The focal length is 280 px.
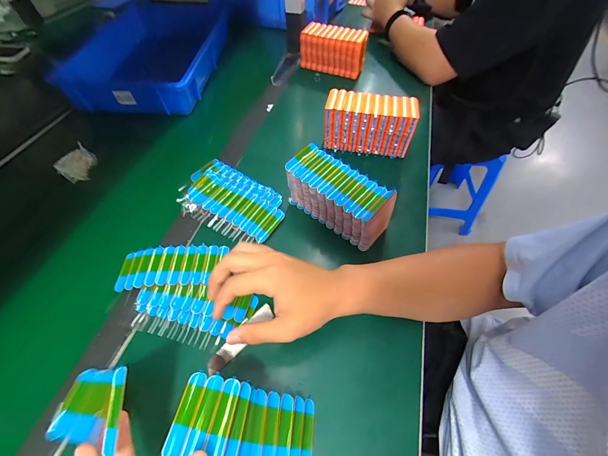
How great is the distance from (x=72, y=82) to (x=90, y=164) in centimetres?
20.8

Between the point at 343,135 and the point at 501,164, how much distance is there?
0.901 metres

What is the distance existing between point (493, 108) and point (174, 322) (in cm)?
96.7

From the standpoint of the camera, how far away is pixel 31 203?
0.630 meters

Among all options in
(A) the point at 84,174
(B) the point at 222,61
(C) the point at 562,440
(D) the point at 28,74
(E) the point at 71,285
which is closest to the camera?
(C) the point at 562,440

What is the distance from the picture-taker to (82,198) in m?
0.675

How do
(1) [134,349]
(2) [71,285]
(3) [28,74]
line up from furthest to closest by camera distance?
(3) [28,74] > (2) [71,285] > (1) [134,349]

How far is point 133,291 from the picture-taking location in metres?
0.380

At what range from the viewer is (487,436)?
0.311 meters

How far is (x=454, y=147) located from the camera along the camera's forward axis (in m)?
0.958

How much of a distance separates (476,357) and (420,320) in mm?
84

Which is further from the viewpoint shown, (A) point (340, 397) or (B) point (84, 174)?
(B) point (84, 174)

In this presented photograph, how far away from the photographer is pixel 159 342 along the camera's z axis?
343mm

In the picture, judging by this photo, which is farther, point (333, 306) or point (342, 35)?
point (342, 35)

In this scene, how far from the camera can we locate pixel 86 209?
68.4 centimetres

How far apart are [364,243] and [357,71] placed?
1.747 ft

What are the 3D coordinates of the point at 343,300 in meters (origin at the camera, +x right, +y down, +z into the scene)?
(0.042, 0.078, 0.304)

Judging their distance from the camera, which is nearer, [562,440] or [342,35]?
[562,440]

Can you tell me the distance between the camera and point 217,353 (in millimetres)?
331

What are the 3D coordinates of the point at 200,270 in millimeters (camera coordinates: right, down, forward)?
(-145, 59, 395)

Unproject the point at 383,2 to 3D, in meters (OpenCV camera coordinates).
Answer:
(0.243, -0.692, 0.866)

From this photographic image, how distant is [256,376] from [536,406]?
0.967 ft

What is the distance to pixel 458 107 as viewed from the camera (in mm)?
809
